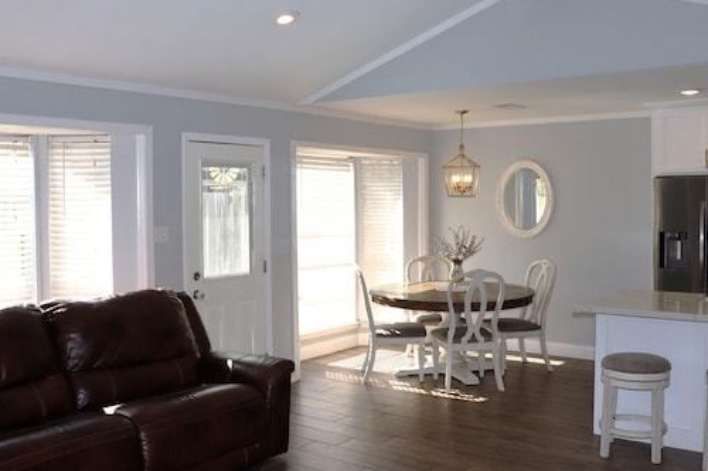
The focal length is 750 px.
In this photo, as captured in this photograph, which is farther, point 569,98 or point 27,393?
point 569,98

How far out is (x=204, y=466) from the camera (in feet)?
12.9

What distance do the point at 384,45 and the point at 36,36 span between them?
2.48 metres

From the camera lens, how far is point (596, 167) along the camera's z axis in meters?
7.12

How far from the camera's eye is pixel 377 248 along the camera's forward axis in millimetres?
7961

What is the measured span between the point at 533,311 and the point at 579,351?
95cm

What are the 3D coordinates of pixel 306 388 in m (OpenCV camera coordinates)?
(-0.38, 1.23, 6.11)

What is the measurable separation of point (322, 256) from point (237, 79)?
102 inches

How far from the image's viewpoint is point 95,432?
348 cm

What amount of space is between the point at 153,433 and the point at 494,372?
3234 mm

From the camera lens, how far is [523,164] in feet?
24.6

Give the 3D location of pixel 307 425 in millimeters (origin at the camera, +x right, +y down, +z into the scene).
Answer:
(-311, 1279, 5113)

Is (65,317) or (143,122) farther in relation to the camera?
(143,122)

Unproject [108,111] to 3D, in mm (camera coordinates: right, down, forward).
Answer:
(-1624, -824, 4949)

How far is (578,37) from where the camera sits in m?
4.88

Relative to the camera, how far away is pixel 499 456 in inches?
176

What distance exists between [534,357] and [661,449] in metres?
2.87

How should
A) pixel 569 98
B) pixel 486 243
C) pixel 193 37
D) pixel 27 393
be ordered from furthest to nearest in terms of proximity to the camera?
pixel 486 243 → pixel 569 98 → pixel 193 37 → pixel 27 393

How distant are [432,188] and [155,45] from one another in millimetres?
4182

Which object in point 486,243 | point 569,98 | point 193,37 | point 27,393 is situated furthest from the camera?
point 486,243

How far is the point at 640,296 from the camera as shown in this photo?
16.3 feet

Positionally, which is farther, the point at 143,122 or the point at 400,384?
the point at 400,384

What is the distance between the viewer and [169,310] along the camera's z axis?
178 inches
